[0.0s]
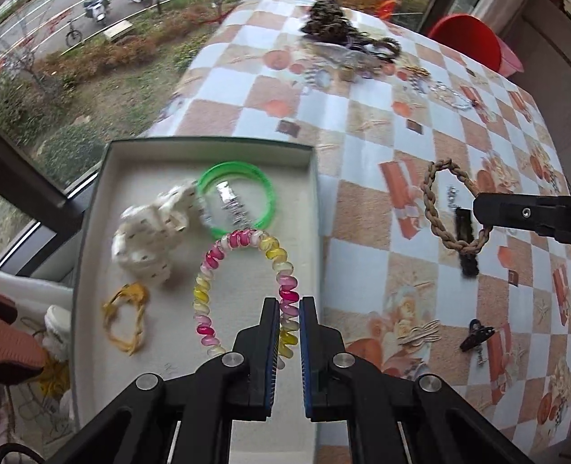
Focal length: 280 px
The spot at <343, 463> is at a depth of 194 mm.
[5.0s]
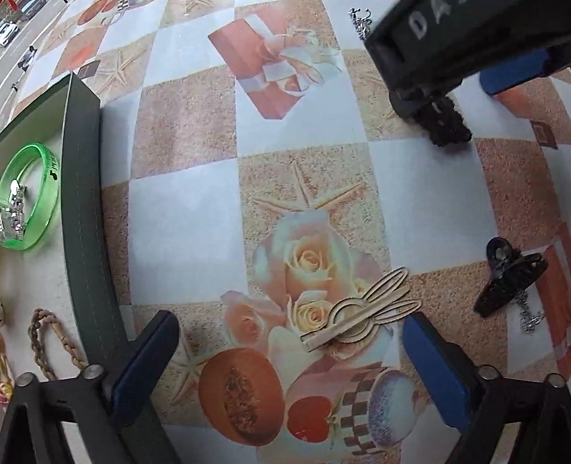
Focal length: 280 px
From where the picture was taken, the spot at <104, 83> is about 154 mm away.
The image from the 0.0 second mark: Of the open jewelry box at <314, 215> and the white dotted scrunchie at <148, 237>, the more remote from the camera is the open jewelry box.
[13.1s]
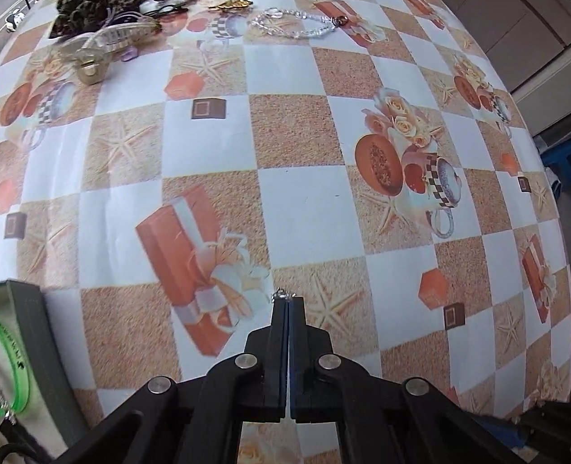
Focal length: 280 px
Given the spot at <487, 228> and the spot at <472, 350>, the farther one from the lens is the spot at <487, 228>.
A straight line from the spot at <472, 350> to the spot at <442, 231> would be 108 mm long.
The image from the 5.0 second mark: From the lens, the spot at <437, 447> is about 96 mm away.
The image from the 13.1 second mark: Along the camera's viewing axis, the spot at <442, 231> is 201 mm out.
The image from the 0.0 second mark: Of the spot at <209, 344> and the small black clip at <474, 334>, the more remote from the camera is the small black clip at <474, 334>.
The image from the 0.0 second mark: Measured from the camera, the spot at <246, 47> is 348 mm away.
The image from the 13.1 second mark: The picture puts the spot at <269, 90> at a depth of 200 mm.
